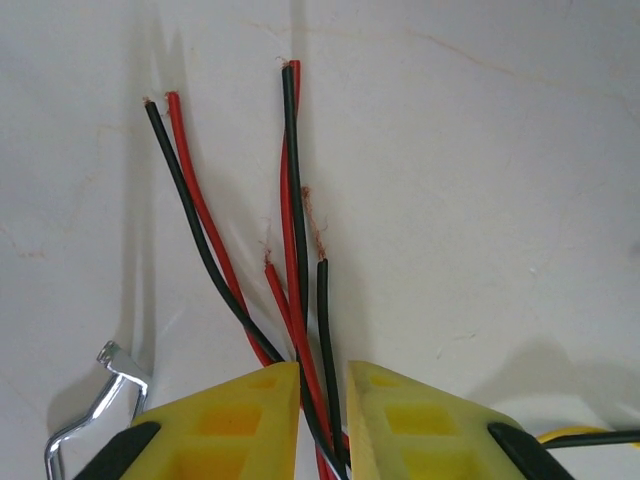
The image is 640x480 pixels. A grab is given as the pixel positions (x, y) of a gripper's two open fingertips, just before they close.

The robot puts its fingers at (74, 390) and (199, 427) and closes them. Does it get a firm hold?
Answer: No

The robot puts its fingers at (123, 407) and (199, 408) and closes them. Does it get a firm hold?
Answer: No

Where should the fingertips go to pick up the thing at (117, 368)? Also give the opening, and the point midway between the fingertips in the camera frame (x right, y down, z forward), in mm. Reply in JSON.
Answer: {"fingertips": [[89, 324], [197, 351]], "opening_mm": 41, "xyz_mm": [-59, 33, 132]}

